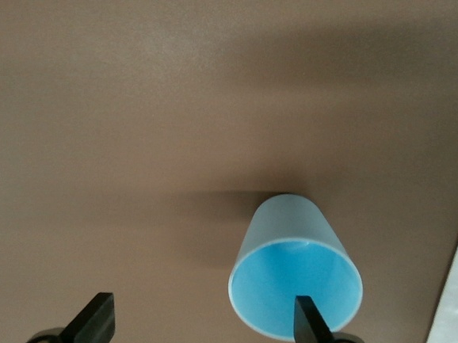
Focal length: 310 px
TCP approach offset of the small light-blue tapered cup: 94 mm
lateral correction for the small light-blue tapered cup: right
